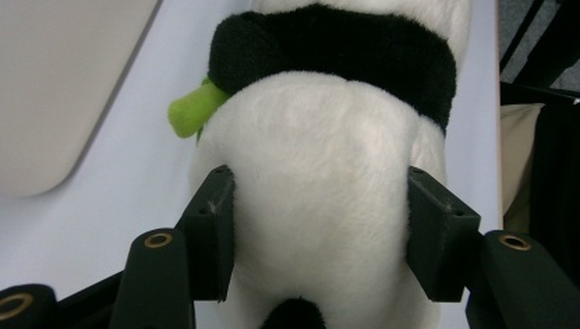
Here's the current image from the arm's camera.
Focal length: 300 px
Input: Looking at this photo, is the panda plush at (x=321, y=207) farther from the camera than point (x=155, y=145)? Reply YES or NO.
Output: NO
Input: Point (x=338, y=209) closer than 37mm to the lens? Reply YES or NO.
Output: NO
Input: Depth reading at point (x=240, y=287)? (in millimetres) Just the number.
Output: 93
Input: how far apart the panda plush at (x=321, y=207) and point (x=155, y=145)
(in millimetres) Just the number.
Output: 199
Input: camera to point (x=476, y=117) distance pls
(in millimetres) Just the number.
Output: 230
Input: What is the depth value of point (x=278, y=236)? (in millimetres) Just the number.
Output: 84
Input: So how far away from us is point (x=310, y=166) in this picture? (in millimetres) Just the number.
Output: 84
Input: I'd like the distance from the camera to point (x=400, y=259). (in millimetres) Just the number.
Output: 87
